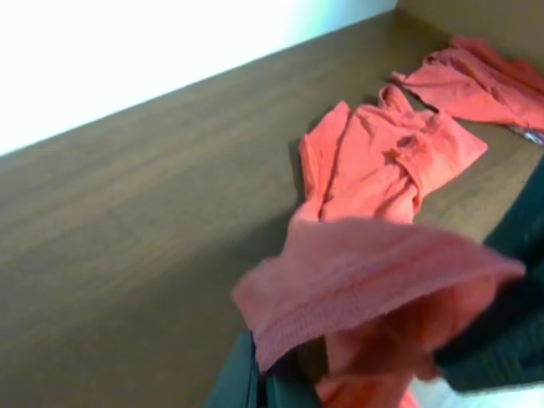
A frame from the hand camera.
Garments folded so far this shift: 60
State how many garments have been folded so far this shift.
60 garments
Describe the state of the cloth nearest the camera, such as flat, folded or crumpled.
Bunched up and partly lifted
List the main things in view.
Coral-red cloth, brown wood-look surface, dark gripper parts
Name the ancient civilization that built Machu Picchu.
Machu Picchu was built by the Inca civilization.
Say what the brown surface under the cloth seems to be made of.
The brown surface seems to be made of wood.
i need the depth for point (157, 190)
Report lengths in cm. Number only.
48.7
